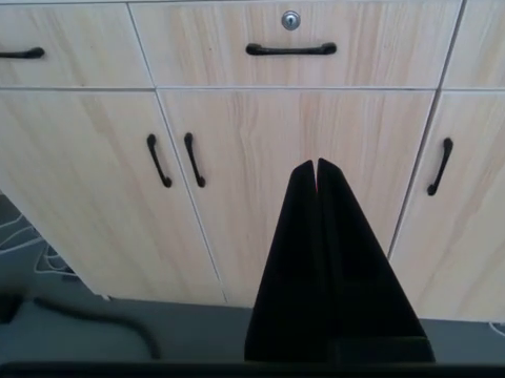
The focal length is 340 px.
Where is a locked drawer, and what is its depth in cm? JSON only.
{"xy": [340, 43], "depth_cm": 40.0}
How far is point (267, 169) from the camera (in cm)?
56.2
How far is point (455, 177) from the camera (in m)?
0.57
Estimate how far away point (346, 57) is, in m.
0.41
